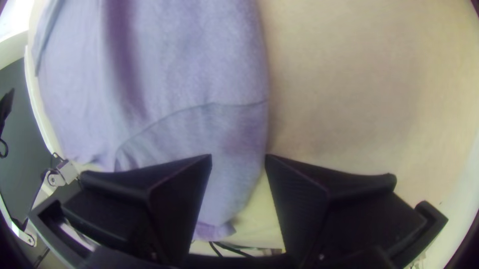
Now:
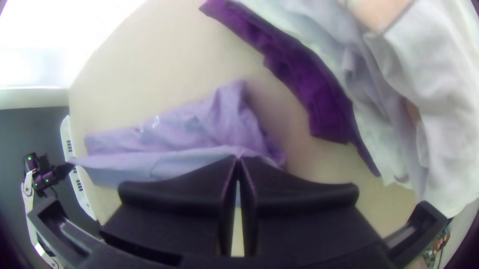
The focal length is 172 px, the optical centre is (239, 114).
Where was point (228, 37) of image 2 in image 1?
out of view
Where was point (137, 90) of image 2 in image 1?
out of view
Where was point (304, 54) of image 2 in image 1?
out of view
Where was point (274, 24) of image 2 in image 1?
out of view
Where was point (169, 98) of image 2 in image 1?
out of view
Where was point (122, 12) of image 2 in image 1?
out of view
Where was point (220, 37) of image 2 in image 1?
out of view
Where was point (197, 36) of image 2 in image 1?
out of view
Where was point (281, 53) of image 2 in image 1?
out of view
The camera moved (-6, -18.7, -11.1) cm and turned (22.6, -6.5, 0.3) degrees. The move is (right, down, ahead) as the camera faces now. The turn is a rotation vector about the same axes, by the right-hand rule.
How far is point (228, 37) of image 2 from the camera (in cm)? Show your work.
Match in image 1: out of view, so can't triangulate
Estimated depth ≈ 22.5 cm
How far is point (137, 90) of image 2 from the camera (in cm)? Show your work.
Match in image 1: out of view, so can't triangulate
Estimated depth ≈ 29.3 cm
